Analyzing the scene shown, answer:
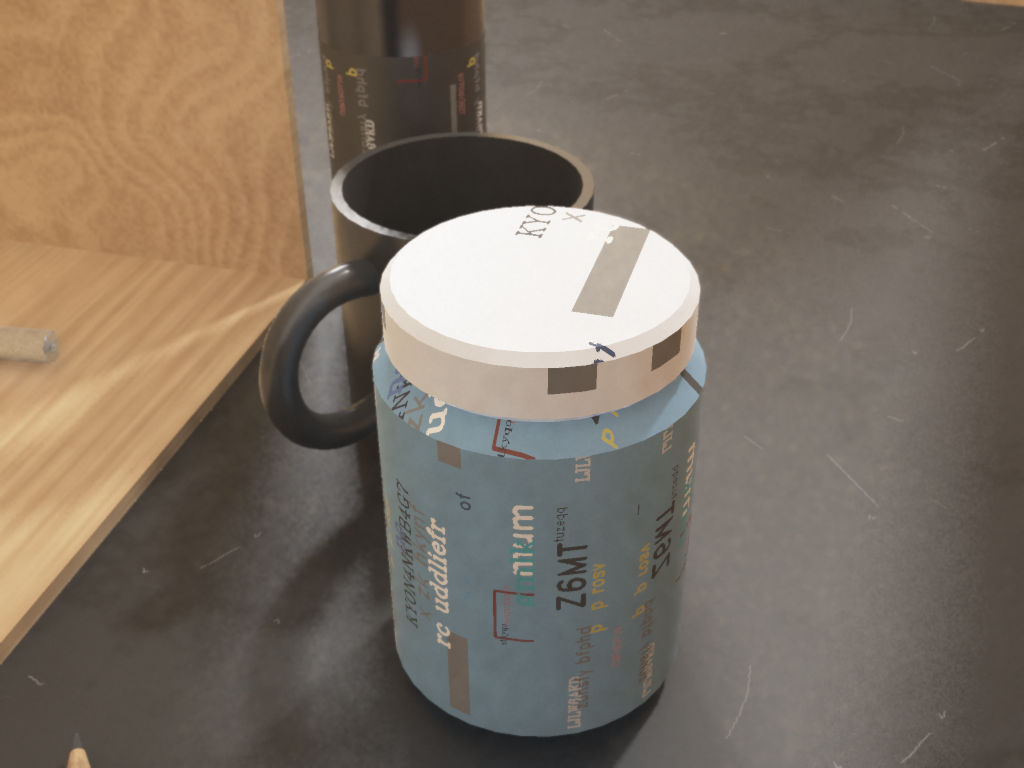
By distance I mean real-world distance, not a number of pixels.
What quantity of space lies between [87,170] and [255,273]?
69 millimetres

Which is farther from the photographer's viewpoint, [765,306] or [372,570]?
[765,306]

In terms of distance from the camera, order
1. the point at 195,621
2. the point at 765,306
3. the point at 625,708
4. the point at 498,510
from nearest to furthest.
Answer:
1. the point at 498,510
2. the point at 625,708
3. the point at 195,621
4. the point at 765,306

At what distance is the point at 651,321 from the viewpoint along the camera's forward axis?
219 millimetres

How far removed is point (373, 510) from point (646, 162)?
25.3 centimetres

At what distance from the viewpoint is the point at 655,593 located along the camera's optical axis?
250 millimetres

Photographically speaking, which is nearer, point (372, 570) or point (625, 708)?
point (625, 708)

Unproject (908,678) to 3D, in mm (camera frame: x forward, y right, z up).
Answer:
(281, 92, -69)

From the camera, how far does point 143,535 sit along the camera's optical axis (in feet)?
1.064

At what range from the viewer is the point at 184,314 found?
0.410 meters

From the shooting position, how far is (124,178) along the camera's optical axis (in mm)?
427

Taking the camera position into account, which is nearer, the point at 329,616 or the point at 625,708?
the point at 625,708

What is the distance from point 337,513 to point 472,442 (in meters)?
0.121

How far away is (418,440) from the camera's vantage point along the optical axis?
22.7 cm

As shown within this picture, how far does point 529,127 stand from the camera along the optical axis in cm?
55.9

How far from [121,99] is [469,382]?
0.819 feet

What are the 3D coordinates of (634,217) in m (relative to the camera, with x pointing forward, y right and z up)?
(0.481, 0.049, 0.066)

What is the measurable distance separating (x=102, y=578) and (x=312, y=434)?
65 millimetres

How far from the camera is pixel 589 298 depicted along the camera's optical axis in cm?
22.6

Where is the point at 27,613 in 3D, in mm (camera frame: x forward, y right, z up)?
(294, -118, -56)

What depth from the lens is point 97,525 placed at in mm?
320

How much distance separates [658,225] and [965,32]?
1.000 ft

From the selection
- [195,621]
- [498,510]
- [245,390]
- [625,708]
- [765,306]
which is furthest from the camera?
[765,306]
